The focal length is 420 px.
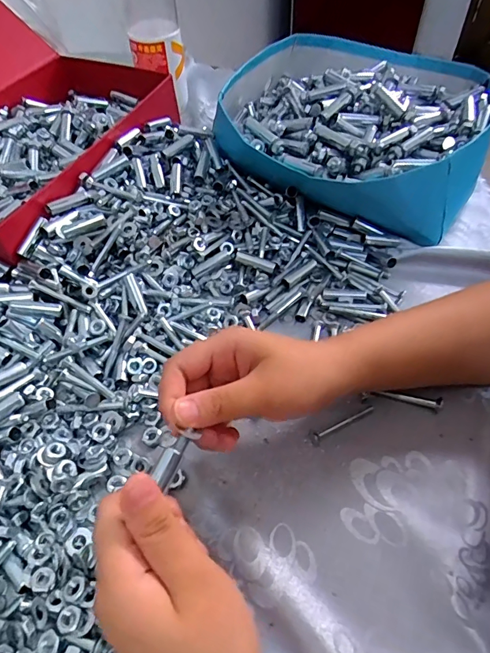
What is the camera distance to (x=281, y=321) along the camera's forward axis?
0.380 meters

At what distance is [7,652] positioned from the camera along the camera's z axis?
245 mm

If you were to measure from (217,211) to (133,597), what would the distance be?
13.01 inches

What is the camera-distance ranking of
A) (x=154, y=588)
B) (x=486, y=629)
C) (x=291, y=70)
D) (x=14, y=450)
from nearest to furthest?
(x=154, y=588) → (x=486, y=629) → (x=14, y=450) → (x=291, y=70)

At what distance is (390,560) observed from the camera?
0.267 meters

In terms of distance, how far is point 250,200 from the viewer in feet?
1.377

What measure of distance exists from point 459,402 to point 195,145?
0.364m

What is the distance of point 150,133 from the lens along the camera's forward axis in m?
0.471

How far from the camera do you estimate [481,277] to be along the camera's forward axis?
0.401m

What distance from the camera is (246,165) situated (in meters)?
0.440

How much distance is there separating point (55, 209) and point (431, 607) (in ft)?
1.374

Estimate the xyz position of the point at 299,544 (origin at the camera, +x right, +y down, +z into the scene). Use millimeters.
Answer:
(36, 141, 275)

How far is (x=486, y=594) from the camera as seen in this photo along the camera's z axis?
0.865ft

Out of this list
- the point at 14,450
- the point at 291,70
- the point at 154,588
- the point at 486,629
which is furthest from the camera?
the point at 291,70

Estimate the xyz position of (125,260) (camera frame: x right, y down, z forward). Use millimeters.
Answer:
(-112, -62, 389)

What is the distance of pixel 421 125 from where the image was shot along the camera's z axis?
1.352ft

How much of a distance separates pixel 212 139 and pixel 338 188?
0.530 feet

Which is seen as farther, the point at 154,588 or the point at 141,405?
the point at 141,405

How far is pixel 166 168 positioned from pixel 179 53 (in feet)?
0.688

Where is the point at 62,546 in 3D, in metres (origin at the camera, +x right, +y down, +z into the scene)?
(-0.116, 0.139, 0.270)

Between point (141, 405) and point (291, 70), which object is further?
point (291, 70)

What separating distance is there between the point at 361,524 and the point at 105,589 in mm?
169

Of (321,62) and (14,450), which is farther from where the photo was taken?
(321,62)
